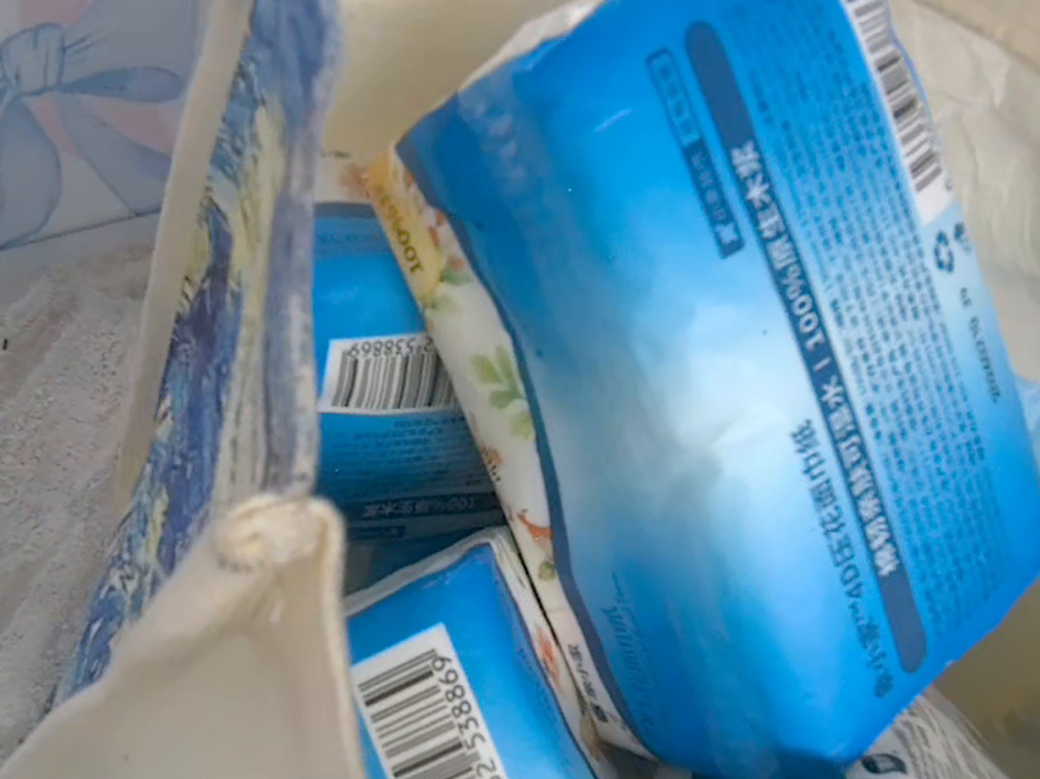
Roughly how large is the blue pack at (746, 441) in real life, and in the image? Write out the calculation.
Physical size ≈ 12.5 cm
Edges: (602, 2), (851, 762)
Apparent size = sqrt((851 - 602)^2 + (762 - 2)^2) = 800 px
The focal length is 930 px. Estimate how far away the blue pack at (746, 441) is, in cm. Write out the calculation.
Depth = focal length * physical size / apparent size = 930 * 12.5 / 800 = 14.5 cm
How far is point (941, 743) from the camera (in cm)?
19.2
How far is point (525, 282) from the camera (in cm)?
15.7
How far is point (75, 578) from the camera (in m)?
0.373
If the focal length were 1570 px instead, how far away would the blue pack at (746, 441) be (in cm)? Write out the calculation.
Depth = focal length * physical size / apparent size = 1570 * 12.5 / 800 = 24.5 cm
